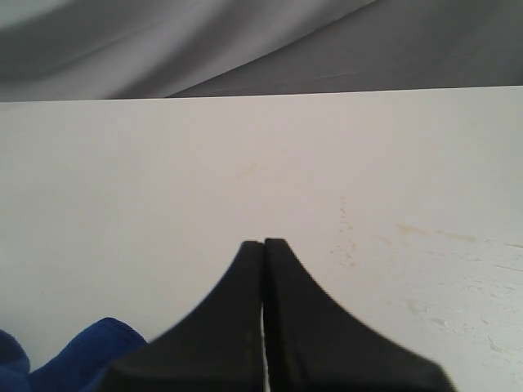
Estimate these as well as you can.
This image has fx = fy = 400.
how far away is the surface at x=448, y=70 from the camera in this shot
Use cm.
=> 115.4
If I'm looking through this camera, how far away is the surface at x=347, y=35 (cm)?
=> 110.2
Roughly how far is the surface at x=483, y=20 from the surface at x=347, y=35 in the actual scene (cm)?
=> 35.3
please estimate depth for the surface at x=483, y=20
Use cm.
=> 107.2
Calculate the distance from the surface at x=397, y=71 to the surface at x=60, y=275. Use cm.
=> 105.3
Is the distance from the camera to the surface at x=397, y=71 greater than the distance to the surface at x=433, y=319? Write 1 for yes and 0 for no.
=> 1
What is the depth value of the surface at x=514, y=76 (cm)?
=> 114.9
